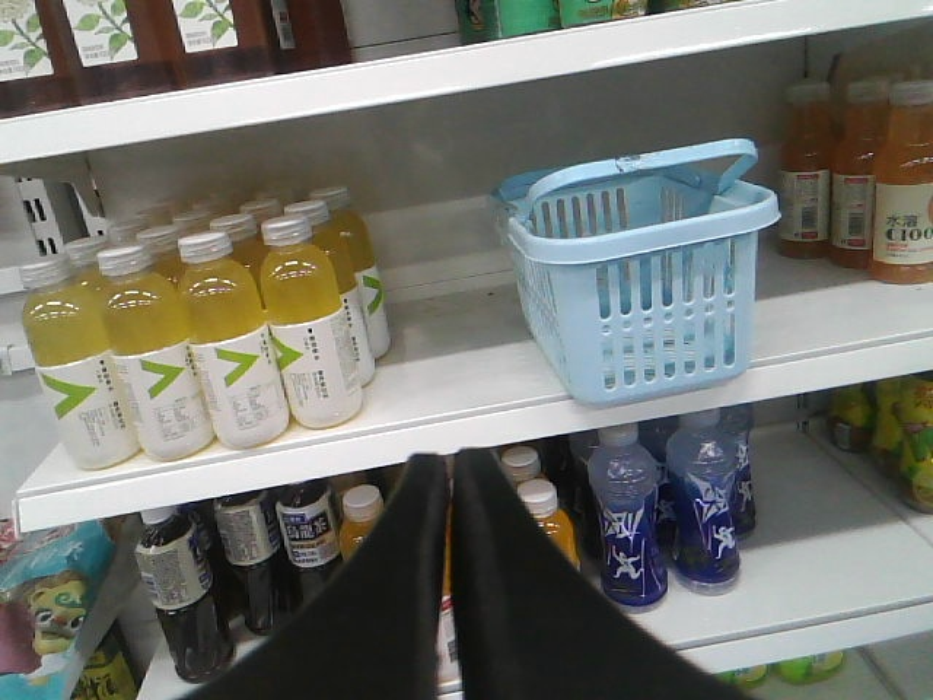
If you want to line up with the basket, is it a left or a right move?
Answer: right
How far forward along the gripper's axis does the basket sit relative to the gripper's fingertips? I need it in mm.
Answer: 402
